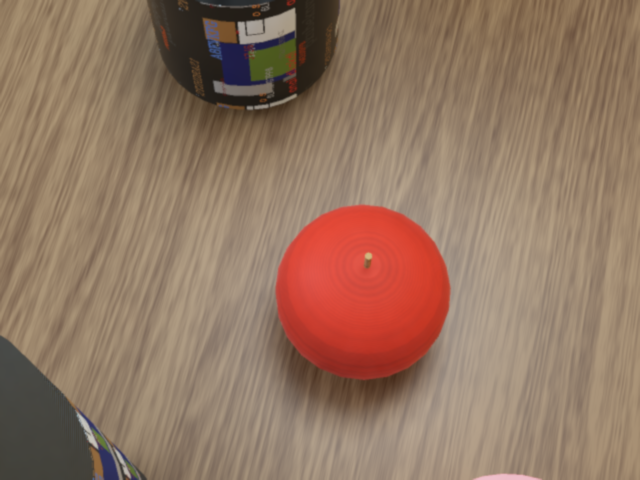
Operator: Find the distance between the point at <264, 296> and the camera. Use centimetres.
Robot: 44.3
Operator: Can you tell how far the point at <214, 81> is from the camera? Use centimetres.
Robot: 44.7
Operator: For this image, determine the depth of the point at <139, 6>. Use centimetres.
Robot: 49.3
Operator: Next, the distance between the point at <154, 13> and the point at <46, 453>. Use centimetres.
Robot: 24.5
Operator: Now determine: the point at <46, 453> or the point at <376, 286>, which is farther from the camera?
Robot: point at <376, 286>
